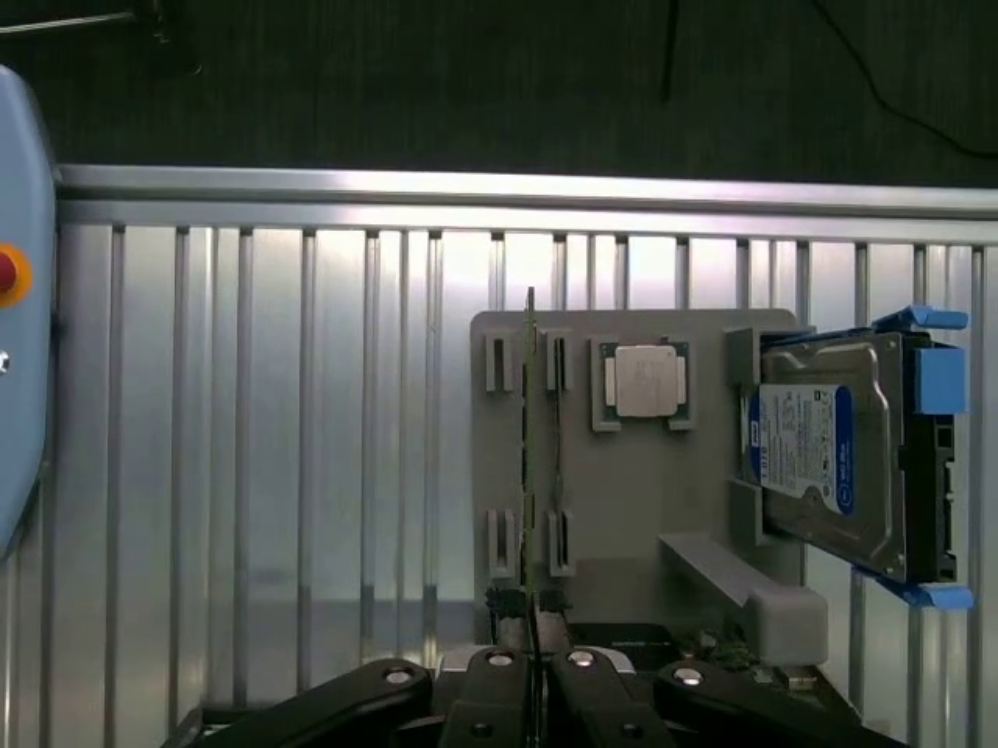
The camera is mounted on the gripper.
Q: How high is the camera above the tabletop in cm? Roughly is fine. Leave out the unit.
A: 39
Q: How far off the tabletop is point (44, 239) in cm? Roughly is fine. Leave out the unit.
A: 3
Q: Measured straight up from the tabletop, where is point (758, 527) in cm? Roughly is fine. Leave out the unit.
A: 4
